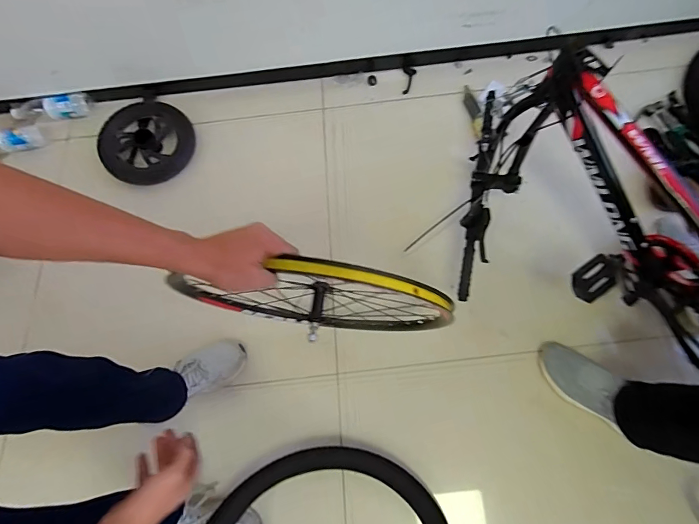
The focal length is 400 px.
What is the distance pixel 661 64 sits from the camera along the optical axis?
109.5 centimetres

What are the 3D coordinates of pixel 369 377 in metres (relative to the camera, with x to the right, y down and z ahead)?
(0.052, 0.280, 0.968)

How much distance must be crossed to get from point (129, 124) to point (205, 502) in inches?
41.19

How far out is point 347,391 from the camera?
0.963 metres

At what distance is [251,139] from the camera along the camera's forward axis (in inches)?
50.95

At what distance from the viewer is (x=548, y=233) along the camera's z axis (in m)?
1.022

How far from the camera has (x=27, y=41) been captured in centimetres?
118.7

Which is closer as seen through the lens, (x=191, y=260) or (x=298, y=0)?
(x=191, y=260)

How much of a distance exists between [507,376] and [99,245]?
84.4 cm

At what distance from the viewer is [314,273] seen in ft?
1.604

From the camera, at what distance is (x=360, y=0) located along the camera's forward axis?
1052 mm

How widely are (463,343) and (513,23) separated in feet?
2.960

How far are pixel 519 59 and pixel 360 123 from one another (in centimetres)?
52.8

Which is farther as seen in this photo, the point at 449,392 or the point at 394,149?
the point at 394,149

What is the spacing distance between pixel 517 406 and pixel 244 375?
65.4 centimetres

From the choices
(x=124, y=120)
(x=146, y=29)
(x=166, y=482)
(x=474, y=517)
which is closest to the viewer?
(x=166, y=482)

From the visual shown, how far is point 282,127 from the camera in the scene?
4.195ft

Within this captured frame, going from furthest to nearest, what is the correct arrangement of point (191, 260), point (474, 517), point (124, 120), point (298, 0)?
point (124, 120)
point (298, 0)
point (474, 517)
point (191, 260)

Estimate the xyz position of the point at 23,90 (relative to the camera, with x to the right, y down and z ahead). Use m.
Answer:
(-0.948, -0.503, 1.295)

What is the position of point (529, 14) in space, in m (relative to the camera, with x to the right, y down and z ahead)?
(0.496, -0.680, 1.052)

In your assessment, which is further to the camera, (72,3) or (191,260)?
(72,3)

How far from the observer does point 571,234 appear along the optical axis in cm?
98.8

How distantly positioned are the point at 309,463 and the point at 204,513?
224 millimetres
